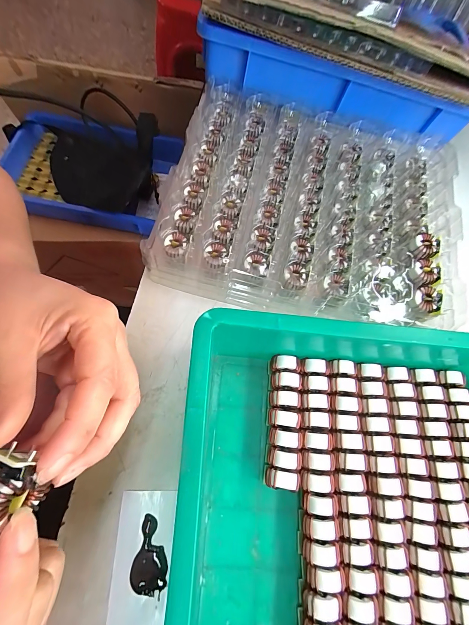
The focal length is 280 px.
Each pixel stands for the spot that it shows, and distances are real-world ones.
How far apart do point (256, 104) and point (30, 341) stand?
1.208 feet

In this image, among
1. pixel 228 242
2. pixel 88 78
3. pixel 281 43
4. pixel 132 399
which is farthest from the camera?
pixel 88 78

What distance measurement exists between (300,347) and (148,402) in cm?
14.3

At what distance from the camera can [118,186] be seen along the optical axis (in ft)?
2.08

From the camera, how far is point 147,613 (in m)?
0.20

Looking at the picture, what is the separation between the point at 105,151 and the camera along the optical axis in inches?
24.63

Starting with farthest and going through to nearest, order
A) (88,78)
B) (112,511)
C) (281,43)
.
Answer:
1. (88,78)
2. (281,43)
3. (112,511)

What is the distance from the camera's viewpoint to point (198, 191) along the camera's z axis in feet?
1.00

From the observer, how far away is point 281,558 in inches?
8.53

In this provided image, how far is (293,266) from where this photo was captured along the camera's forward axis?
0.926ft

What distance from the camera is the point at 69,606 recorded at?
0.639ft

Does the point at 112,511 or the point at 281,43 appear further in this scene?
the point at 281,43

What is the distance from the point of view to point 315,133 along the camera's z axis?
359mm

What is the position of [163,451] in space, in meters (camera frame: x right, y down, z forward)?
(-0.061, 0.119, 0.239)

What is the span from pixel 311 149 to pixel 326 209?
0.09m

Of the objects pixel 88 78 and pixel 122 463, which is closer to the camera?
pixel 122 463

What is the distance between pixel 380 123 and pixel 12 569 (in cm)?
49.5

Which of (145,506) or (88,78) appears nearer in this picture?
(145,506)

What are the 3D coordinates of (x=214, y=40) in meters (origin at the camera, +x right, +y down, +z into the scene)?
(-0.022, -0.307, 0.326)

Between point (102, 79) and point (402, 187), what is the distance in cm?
60.5

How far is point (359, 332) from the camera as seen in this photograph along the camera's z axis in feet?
0.69

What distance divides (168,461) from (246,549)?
0.09m

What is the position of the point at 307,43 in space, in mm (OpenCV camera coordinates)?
(80, -294, 316)
